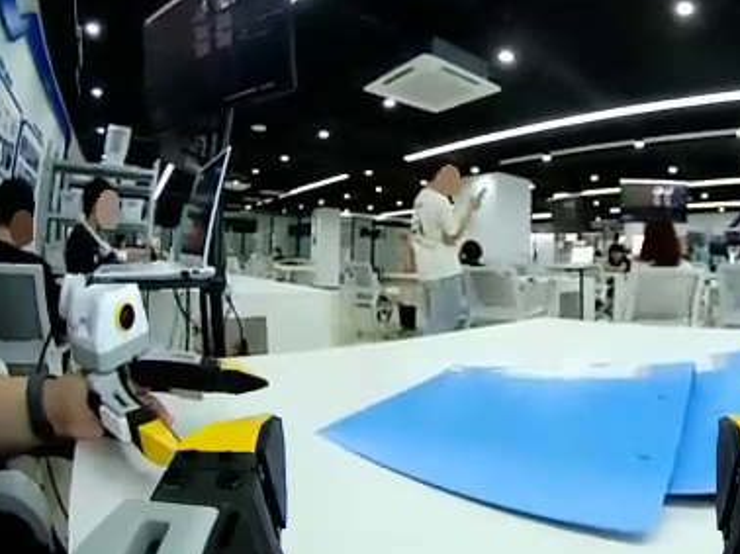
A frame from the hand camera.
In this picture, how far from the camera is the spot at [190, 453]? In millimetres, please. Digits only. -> 92
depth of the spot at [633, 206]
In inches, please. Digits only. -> 115.1
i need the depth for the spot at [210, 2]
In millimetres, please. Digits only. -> 766
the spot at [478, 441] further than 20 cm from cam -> yes
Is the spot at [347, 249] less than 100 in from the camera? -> no
